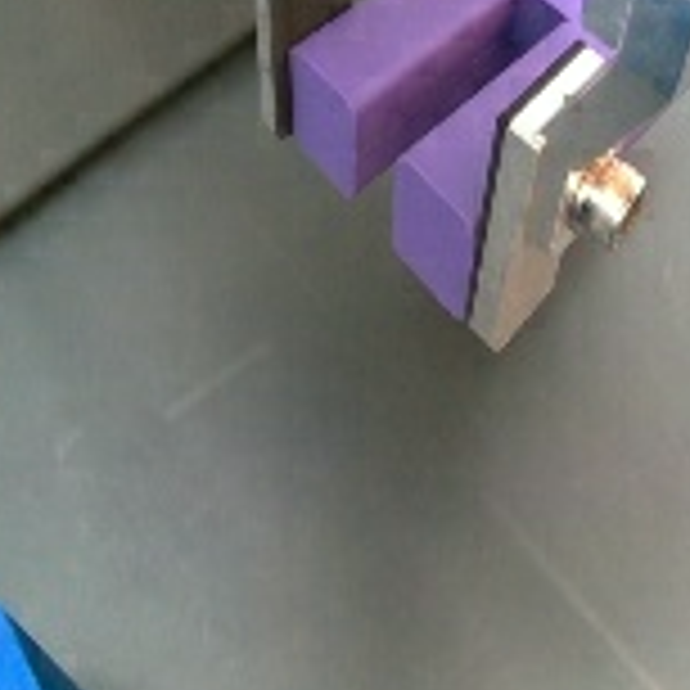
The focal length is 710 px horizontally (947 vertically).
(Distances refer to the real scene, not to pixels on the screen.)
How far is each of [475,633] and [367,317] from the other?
0.067 meters

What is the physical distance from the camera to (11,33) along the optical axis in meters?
0.189

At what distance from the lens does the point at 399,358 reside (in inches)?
7.22

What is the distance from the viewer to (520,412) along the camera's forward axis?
17.7 centimetres

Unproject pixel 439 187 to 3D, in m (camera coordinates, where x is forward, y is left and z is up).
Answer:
(0.140, -0.019, 0.024)

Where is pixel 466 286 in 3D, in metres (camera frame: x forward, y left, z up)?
(0.140, -0.024, 0.009)

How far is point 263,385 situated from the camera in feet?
0.588

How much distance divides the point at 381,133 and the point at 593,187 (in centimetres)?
5.8

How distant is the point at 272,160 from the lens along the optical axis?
0.212 meters

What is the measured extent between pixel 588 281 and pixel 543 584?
0.068m

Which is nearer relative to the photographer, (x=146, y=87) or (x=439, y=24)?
(x=439, y=24)

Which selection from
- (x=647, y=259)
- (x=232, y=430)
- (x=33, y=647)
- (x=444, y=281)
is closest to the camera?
(x=33, y=647)

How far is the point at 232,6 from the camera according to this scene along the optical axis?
0.222 meters

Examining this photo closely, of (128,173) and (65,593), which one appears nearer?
(65,593)

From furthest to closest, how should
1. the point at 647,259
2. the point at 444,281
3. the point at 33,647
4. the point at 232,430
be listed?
the point at 647,259, the point at 232,430, the point at 444,281, the point at 33,647

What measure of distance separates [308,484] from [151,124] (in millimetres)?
105

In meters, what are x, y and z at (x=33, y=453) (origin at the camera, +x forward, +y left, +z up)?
(0.170, 0.075, -0.020)

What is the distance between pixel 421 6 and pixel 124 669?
0.131 meters

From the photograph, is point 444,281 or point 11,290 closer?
point 444,281

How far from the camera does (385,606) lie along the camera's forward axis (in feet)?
0.512

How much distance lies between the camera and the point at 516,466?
0.560ft

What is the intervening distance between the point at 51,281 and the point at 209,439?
0.193ft

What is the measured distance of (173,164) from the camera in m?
0.211
